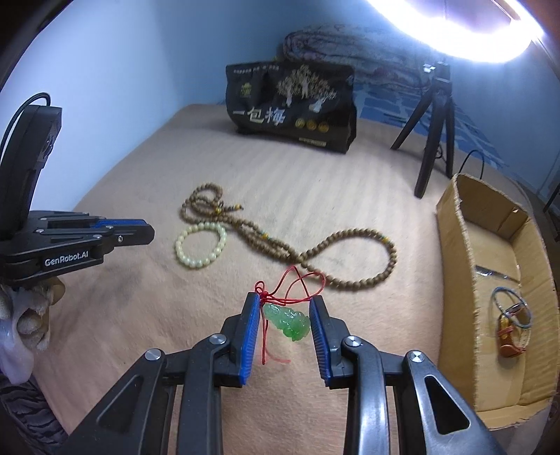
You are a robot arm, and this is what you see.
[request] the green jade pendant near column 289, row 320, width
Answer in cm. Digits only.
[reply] 1.4
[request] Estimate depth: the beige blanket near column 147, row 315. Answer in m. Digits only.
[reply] 0.175
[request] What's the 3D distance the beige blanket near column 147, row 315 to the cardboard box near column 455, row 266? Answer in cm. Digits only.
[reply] 29.5
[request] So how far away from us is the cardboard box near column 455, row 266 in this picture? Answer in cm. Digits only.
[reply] 14.6
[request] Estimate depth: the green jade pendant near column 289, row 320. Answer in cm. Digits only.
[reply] 11.5
